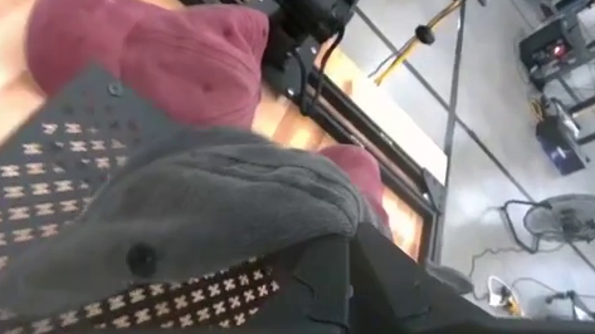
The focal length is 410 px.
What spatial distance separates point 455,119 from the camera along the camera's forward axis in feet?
9.452

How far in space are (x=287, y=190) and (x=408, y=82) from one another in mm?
2712

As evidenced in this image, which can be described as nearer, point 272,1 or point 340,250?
point 340,250

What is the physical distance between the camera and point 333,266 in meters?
0.078

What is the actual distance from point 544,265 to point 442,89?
1.465 m

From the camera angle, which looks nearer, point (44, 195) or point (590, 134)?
point (44, 195)

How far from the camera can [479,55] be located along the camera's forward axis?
3678 millimetres

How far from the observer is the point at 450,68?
10.375 ft

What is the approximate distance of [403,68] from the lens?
2673 mm

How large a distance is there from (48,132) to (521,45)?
5.296 m

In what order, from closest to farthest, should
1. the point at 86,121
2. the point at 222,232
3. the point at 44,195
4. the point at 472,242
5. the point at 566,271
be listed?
the point at 222,232, the point at 44,195, the point at 86,121, the point at 472,242, the point at 566,271

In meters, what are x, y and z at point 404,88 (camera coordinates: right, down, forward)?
(0.684, -0.501, 2.594)

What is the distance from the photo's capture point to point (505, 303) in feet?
7.686

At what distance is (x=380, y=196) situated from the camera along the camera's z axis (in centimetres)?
53.5

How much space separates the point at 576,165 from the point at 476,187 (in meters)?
1.837

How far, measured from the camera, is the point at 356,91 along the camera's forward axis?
26.47 inches

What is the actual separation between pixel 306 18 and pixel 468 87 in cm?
312.1

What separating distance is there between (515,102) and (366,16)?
201.5cm

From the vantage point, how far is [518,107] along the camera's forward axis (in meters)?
3.808

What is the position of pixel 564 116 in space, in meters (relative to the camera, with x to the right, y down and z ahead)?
(2.659, -0.507, 3.976)

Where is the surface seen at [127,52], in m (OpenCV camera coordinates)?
(-0.150, -0.102, 0.364)

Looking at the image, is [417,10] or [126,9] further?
[417,10]

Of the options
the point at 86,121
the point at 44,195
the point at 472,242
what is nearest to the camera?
the point at 44,195
